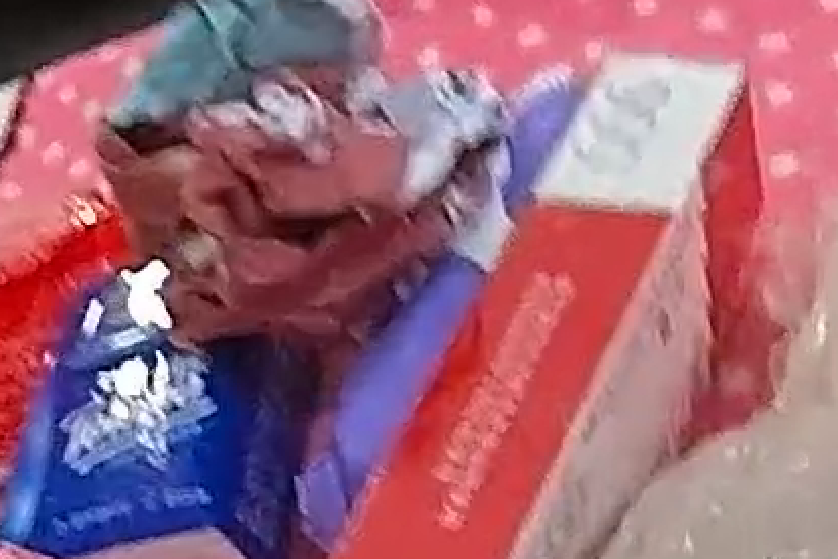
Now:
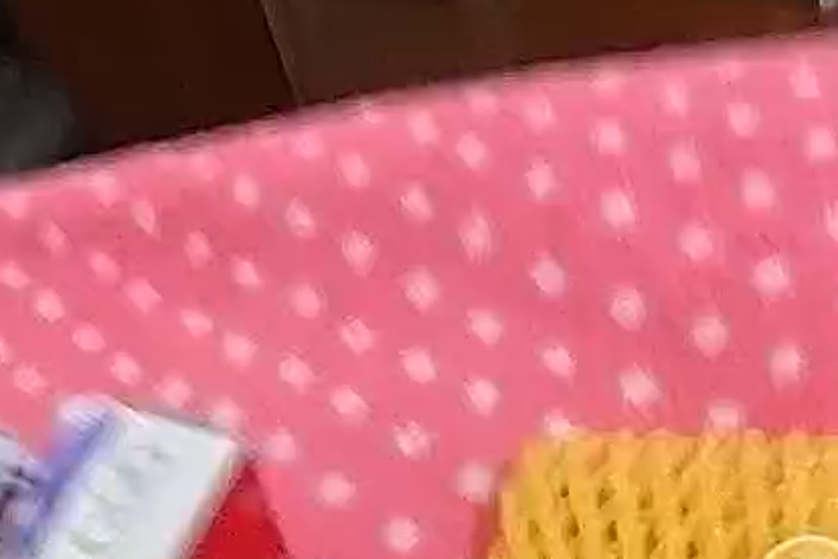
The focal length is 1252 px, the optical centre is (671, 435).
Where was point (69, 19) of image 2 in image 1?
out of view
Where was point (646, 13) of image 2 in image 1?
out of view
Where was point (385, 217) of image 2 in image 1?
out of view
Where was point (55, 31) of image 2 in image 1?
out of view
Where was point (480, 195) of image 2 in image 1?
out of view
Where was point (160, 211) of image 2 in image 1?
out of view
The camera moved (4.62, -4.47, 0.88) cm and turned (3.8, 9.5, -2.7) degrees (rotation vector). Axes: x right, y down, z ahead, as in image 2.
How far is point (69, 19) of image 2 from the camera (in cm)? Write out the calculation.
In image 1: out of view, so can't triangulate
Depth by eye ≈ 70.8 cm
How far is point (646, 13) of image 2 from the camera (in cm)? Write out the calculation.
In image 1: out of view, so can't triangulate
Depth by eye ≈ 133.2 cm
